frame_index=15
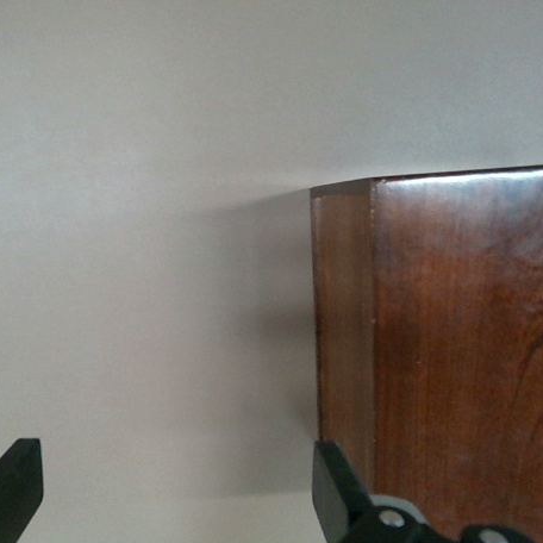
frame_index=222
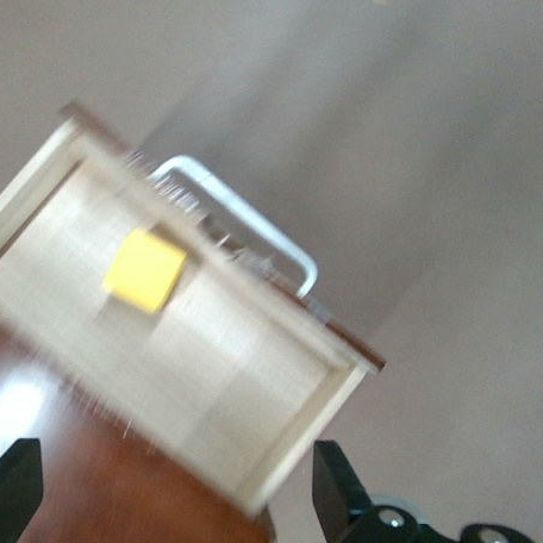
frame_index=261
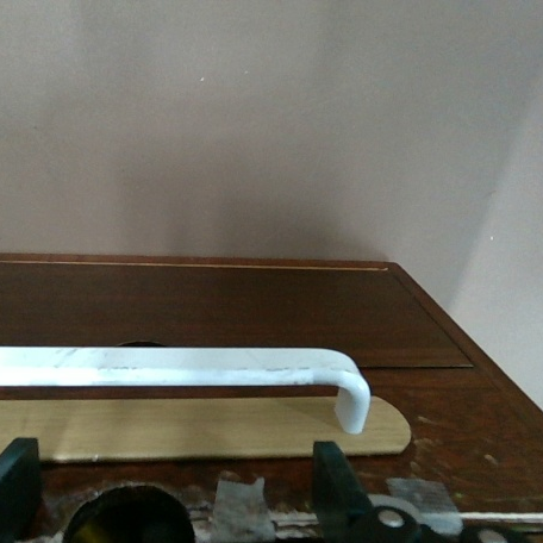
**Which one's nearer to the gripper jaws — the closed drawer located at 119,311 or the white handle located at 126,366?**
white handle

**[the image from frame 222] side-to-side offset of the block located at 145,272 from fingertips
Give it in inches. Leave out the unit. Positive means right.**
-1.7

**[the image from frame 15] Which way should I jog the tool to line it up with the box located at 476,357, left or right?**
right

